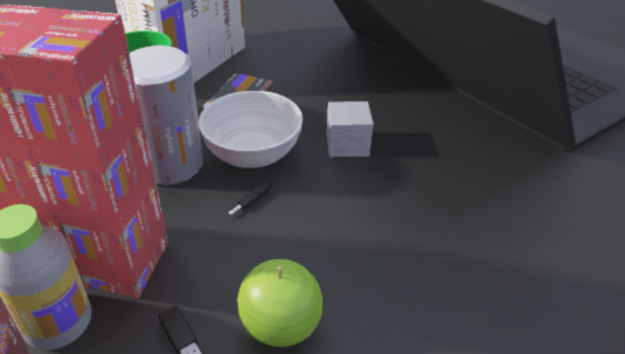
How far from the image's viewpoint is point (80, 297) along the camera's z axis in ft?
1.231

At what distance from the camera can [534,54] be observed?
1.472 feet

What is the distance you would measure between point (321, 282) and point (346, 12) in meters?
0.409

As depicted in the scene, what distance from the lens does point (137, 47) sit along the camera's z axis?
1.819 ft

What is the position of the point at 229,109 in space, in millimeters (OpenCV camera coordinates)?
(-90, -73, 565)

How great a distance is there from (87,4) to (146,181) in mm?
586

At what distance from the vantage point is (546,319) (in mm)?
421

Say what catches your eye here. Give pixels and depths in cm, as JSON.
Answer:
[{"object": "can", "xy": [168, 112], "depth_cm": 45.6}, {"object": "bowl", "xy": [250, 127], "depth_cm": 57.4}]

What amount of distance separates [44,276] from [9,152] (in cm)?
8.5

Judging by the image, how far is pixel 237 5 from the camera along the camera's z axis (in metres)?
0.678

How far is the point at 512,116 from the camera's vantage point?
599mm

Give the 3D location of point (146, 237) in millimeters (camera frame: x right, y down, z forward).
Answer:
(-131, 48, 410)

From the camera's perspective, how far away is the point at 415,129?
23.43 inches

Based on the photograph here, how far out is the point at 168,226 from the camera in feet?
1.551
